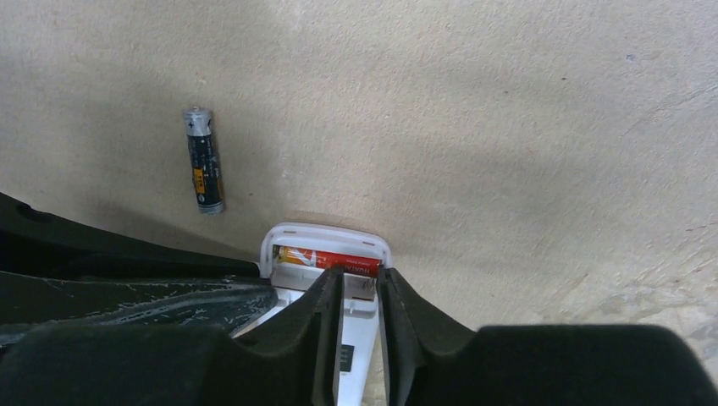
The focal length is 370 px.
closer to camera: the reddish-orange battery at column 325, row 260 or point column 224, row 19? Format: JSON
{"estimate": "point column 224, row 19"}
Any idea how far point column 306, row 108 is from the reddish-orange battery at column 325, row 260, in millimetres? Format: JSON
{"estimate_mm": 61}
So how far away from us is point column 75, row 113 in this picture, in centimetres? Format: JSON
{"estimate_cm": 14.5}
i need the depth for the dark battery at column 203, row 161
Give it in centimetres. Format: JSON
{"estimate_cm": 14.1}
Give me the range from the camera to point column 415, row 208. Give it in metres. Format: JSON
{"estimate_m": 0.154}
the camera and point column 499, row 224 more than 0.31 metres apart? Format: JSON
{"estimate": false}
